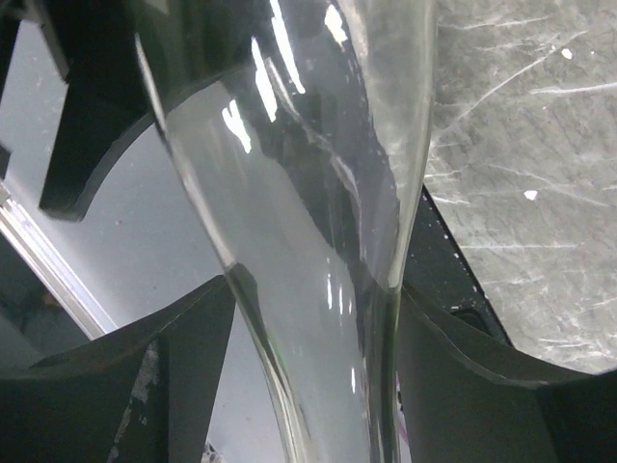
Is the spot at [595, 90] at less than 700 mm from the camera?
Yep
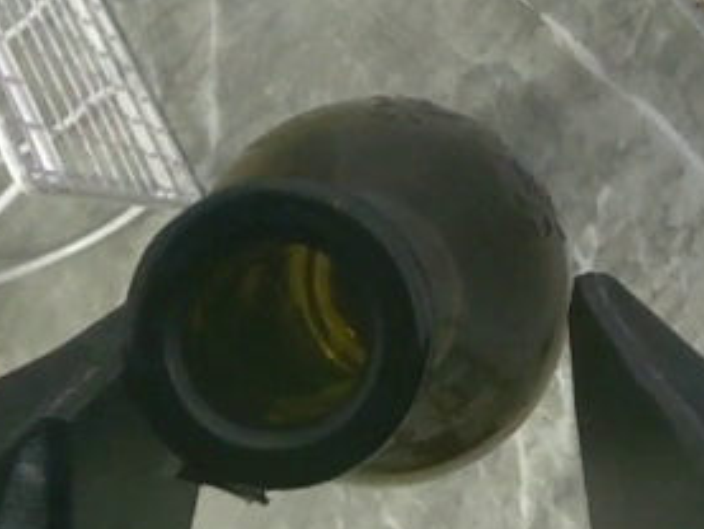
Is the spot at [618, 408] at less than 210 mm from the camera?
Yep
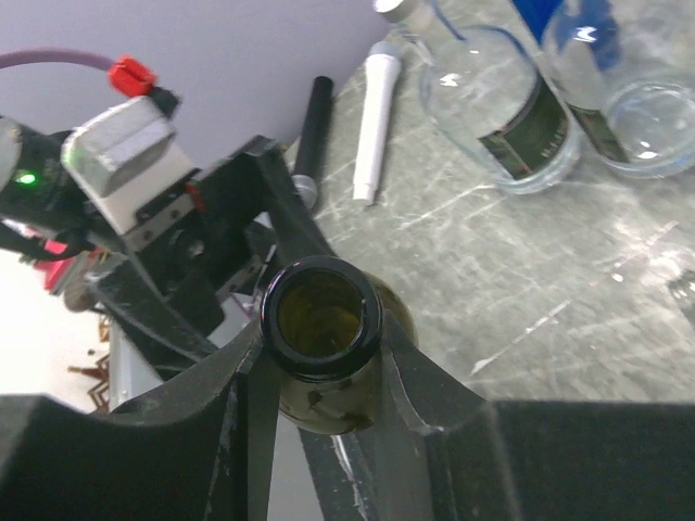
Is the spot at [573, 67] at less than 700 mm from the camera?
Yep
